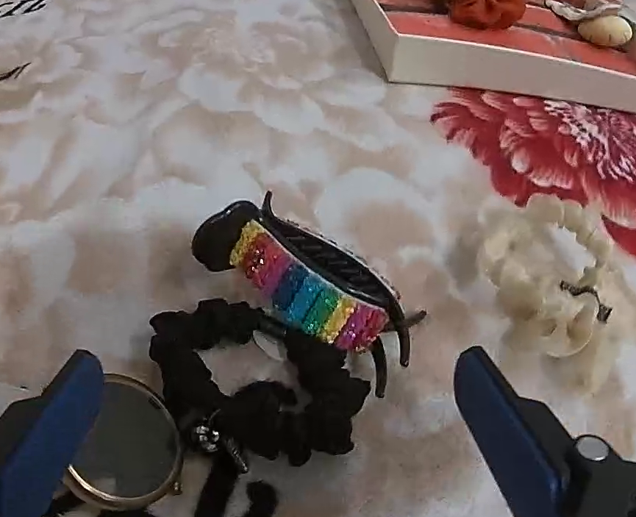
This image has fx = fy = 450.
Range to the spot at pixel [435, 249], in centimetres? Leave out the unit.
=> 20
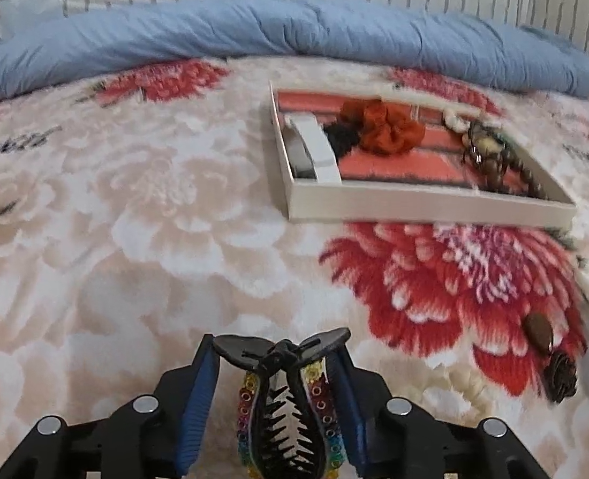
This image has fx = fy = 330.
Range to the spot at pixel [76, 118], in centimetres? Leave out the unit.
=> 40
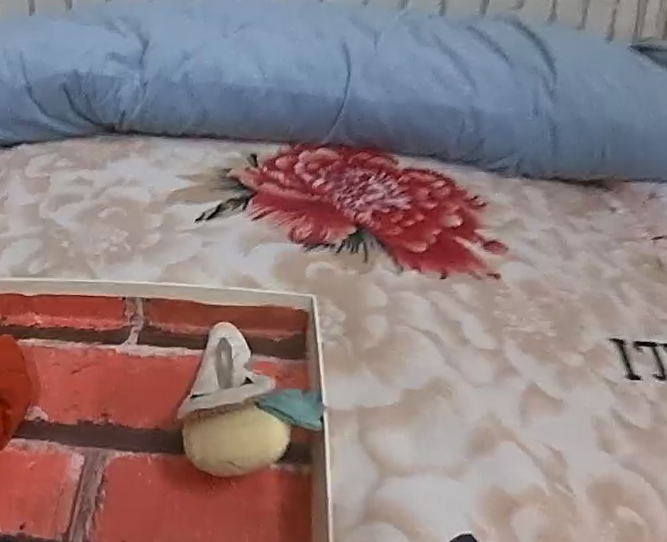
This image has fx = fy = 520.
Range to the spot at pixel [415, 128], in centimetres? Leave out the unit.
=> 63
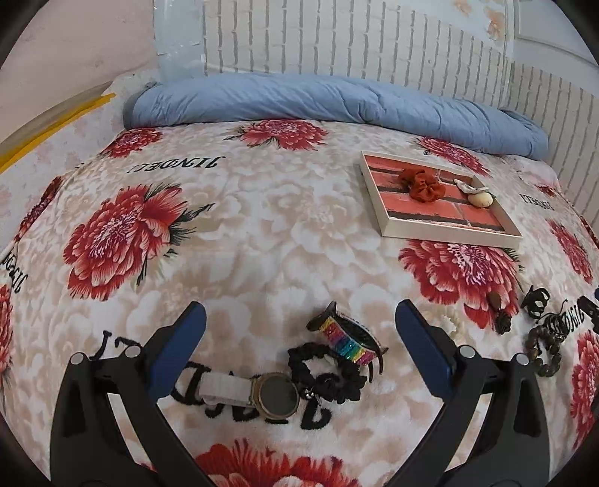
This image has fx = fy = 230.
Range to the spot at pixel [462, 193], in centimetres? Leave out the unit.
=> 44
